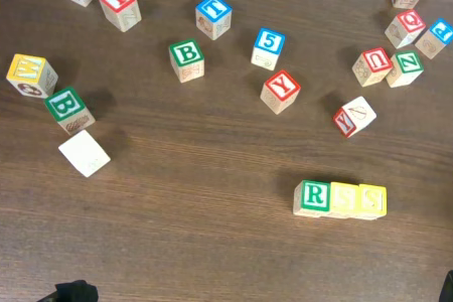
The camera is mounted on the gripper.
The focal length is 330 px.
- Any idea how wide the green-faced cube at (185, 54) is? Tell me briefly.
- Around 0.035 m across.
